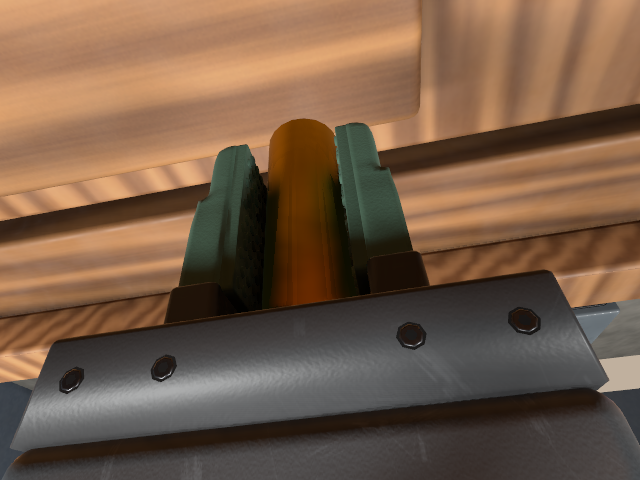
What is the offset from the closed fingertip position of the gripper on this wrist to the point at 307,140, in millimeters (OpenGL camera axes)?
(1, 12, 3)

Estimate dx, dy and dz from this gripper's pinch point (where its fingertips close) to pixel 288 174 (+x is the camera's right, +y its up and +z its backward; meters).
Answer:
(-0.004, 0.000, 0.013)

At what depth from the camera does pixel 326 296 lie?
8.9 cm

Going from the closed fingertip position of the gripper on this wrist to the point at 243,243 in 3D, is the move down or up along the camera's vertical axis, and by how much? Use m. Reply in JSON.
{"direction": "down", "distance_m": 0.021}

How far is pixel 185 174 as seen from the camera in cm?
33.4

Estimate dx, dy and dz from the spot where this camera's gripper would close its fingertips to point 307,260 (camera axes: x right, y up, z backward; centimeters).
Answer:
(0.2, -2.6, 3.5)

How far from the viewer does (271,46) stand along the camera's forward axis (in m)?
0.195

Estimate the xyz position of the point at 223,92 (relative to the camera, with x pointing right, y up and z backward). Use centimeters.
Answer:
(-5.4, 8.3, -21.3)

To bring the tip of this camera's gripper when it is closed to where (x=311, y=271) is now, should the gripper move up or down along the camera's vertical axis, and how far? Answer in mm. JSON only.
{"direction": "down", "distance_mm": 28}

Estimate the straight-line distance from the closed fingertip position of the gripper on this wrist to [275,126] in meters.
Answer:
0.116

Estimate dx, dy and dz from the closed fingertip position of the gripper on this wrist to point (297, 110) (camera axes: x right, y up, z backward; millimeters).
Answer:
(-8, 56, -95)

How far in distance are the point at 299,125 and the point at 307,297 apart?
0.068m

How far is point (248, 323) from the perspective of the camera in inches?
2.73

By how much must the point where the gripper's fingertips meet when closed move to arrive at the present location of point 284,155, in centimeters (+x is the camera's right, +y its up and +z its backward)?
(-0.6, 0.7, 0.6)

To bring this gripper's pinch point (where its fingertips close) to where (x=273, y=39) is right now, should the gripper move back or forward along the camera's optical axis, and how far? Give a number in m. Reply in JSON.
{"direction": "forward", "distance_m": 0.063}

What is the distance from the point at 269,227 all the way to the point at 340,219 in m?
0.021

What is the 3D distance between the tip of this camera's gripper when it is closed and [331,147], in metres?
0.015

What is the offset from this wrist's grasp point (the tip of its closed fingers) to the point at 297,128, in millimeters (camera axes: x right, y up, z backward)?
(-2, 18, -1)

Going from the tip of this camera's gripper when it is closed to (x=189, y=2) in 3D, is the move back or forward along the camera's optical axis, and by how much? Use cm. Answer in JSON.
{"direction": "forward", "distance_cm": 4.8}
